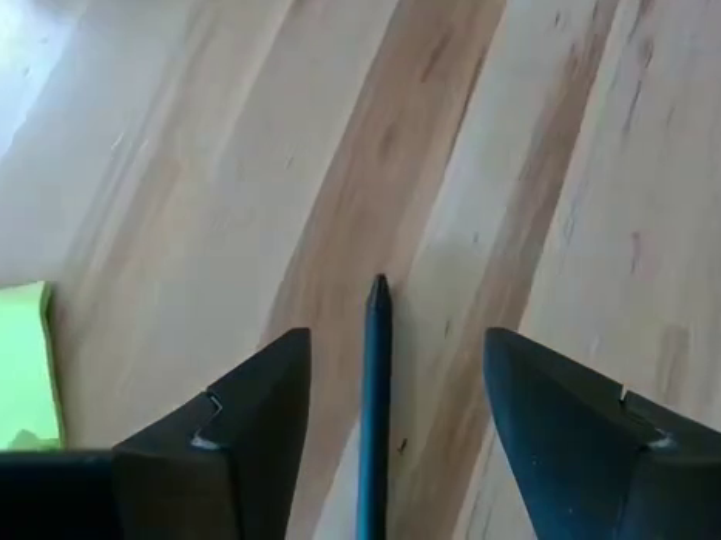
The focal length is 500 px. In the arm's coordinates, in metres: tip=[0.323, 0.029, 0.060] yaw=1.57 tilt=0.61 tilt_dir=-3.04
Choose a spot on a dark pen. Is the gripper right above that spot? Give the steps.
Dark pen: pixel (377, 401)
Where the gripper would land: (406, 370)
Offset right in the picture ≈ -0.011 m
Offset up in the picture ≈ -0.011 m
Picture right, in the arm's axes = (cos(yaw), sin(yaw)) = (cos(1.57), sin(1.57)) = (0.001, 1.000)
Picture up, in the arm's axes = (-sin(yaw), cos(yaw)) = (-1.000, 0.001)
Move = offset right × picture right + offset up × picture up = -0.011 × (0.001, 1.000) + (-0.011) × (-1.000, 0.001) = (0.011, -0.011) m
Goal = tip + move = (0.323, 0.029) + (0.011, -0.011) = (0.334, 0.018) m
Length of the move = √(0.011² + (-0.011)²) = 0.016 m
Lined up (within 0.02 m)? 0.016 < 0.02, so yes
